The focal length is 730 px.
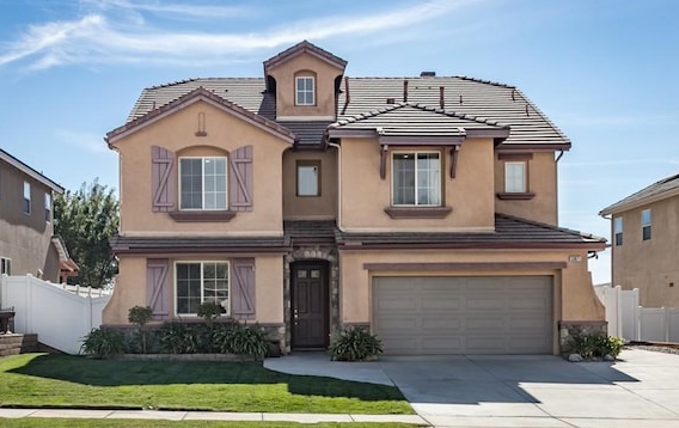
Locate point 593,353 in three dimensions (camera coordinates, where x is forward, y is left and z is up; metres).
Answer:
(19.19, -6.69, -3.67)

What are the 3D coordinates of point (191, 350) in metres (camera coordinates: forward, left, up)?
(18.74, 3.82, -3.54)

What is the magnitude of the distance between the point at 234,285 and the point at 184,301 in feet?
4.81

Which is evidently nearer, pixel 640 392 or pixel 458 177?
pixel 640 392

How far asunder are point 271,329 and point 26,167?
13.8 metres

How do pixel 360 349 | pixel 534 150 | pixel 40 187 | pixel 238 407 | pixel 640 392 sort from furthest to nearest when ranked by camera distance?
1. pixel 40 187
2. pixel 534 150
3. pixel 360 349
4. pixel 640 392
5. pixel 238 407

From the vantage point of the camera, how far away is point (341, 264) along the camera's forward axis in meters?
19.5

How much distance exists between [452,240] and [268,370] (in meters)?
6.08

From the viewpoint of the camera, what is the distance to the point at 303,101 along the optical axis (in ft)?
75.4

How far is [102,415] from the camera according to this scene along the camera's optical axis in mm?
11905

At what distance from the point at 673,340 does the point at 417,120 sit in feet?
40.0

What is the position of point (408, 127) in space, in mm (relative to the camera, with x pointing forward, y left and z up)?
(19946, -1880, 2371)

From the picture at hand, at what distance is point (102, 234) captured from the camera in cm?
4544

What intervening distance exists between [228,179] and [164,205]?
1.88m

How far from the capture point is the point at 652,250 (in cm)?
3027

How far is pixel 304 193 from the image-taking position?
2152 cm

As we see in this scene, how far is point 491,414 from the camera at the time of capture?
42.2 feet

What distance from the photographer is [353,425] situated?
11.3 meters

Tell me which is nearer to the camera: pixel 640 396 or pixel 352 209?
pixel 640 396

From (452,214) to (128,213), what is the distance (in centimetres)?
887

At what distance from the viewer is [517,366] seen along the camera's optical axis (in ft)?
59.2

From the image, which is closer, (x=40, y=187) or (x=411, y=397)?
(x=411, y=397)

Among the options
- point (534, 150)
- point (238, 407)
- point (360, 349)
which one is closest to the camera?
point (238, 407)
